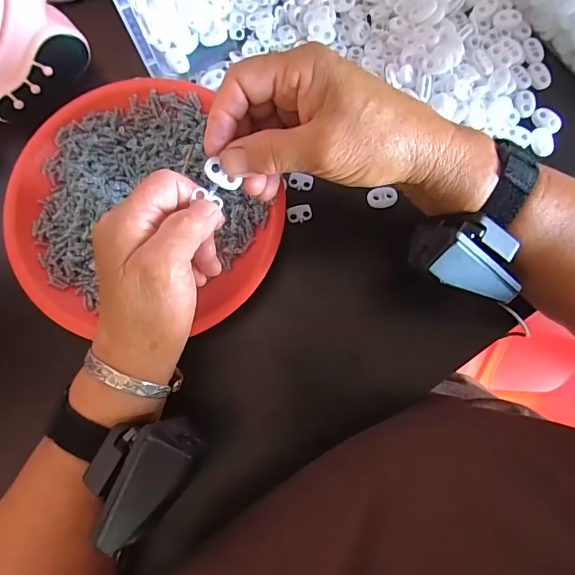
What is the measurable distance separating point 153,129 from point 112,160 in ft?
0.128

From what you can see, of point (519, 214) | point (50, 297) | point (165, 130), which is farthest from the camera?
point (165, 130)

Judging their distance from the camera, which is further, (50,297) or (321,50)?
(50,297)

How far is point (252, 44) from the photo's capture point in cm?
35.1

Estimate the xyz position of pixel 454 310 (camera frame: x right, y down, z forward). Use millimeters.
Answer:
(124, 17, 321)

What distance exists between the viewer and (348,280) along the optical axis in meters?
0.340

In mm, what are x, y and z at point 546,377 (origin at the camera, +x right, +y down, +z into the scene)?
(579, 202, 969)

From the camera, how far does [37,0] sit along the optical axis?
304 mm

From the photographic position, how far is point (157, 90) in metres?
0.326

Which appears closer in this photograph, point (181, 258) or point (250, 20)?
point (181, 258)

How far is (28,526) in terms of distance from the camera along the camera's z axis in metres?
0.225

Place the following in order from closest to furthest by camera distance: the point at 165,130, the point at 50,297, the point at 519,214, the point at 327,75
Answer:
the point at 327,75 < the point at 519,214 < the point at 50,297 < the point at 165,130

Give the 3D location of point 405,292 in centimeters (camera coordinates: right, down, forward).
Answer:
(9.1, 0.4, 33.2)

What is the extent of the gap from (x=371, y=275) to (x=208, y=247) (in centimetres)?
13.6

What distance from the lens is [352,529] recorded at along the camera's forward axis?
0.189 m

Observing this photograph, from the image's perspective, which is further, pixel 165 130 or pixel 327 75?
pixel 165 130

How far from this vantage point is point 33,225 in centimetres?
31.4

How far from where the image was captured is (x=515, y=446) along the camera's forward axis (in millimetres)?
200

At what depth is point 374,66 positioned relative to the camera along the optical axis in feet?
1.121

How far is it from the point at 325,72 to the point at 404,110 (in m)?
0.045

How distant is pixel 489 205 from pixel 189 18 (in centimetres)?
26.7

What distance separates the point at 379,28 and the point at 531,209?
8.26 inches

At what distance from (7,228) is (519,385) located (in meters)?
1.066
